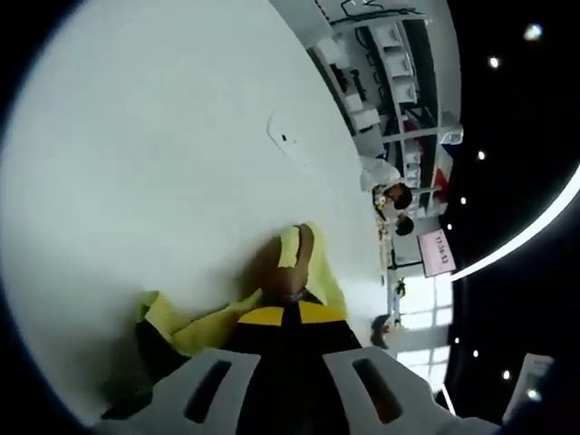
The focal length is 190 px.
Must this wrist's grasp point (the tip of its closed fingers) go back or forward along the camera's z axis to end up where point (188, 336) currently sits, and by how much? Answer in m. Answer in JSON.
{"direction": "back", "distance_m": 0.041}

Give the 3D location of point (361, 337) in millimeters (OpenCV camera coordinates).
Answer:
(213, 386, 499)

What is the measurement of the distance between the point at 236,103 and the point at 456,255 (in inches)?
231.85

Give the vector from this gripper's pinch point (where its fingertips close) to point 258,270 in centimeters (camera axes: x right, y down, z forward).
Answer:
(-3.0, -0.1, 4.7)

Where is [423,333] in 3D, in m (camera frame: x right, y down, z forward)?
(3.468, 3.140, 3.548)

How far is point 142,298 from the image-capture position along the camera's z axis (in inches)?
3.03

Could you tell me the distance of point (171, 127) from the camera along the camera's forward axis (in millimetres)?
109

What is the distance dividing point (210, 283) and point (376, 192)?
1.418 metres

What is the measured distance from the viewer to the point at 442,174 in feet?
10.945

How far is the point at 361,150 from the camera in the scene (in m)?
1.911

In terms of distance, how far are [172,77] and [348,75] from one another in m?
2.612

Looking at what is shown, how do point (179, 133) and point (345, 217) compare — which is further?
point (345, 217)

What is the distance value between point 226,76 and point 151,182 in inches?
5.96

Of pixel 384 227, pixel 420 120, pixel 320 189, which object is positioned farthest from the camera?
pixel 420 120

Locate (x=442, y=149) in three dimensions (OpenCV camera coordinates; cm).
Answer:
(289.9, -132.4, 274.8)

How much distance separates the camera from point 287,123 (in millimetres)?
277

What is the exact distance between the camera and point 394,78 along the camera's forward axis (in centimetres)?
143.4

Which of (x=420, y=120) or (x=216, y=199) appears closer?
(x=216, y=199)

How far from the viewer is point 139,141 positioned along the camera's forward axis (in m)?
0.086

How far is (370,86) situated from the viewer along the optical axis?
6.609 ft

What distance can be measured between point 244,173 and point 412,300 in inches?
217.59

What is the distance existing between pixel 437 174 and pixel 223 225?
4.689 metres

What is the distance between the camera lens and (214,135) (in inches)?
5.78

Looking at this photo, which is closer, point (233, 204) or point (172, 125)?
point (172, 125)

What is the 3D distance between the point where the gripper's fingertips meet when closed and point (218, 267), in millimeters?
56

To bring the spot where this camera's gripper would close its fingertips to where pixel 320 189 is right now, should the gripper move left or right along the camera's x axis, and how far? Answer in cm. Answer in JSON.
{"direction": "right", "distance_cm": 5.0}

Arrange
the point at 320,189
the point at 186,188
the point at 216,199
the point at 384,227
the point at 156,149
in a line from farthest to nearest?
the point at 384,227 → the point at 320,189 → the point at 216,199 → the point at 186,188 → the point at 156,149
